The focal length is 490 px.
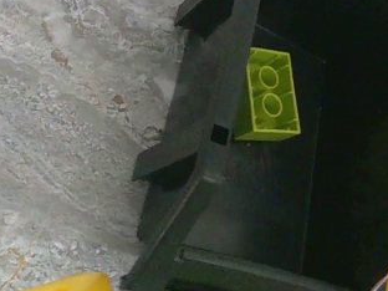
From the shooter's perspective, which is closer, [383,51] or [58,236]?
[58,236]

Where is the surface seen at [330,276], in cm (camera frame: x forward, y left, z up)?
(24.7, -6.9, -6.7)

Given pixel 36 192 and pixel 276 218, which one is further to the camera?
pixel 276 218

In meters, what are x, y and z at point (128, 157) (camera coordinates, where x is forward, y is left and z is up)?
(0.245, 0.031, -0.005)

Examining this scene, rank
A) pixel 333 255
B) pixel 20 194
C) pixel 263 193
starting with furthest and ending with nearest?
pixel 263 193
pixel 333 255
pixel 20 194

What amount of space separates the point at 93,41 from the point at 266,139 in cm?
10.5

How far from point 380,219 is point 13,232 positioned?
16.6cm

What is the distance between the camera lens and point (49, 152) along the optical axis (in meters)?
0.227

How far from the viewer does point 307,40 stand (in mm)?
296

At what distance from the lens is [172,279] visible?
0.204 metres

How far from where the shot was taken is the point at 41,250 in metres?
0.218

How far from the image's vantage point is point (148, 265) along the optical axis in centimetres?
19.8

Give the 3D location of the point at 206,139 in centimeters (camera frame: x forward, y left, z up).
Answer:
(17.5, -0.5, 0.2)

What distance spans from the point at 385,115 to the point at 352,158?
0.100 ft

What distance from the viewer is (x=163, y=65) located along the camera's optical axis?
0.265 meters

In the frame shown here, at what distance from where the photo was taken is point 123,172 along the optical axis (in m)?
0.242

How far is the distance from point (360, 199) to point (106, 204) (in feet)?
0.418

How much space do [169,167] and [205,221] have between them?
0.061m

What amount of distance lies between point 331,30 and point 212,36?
8.4 cm

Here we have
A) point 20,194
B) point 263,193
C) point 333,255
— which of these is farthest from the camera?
point 263,193

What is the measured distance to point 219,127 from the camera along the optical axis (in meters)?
0.176

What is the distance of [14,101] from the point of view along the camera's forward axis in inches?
8.86

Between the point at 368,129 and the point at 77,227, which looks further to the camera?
the point at 368,129
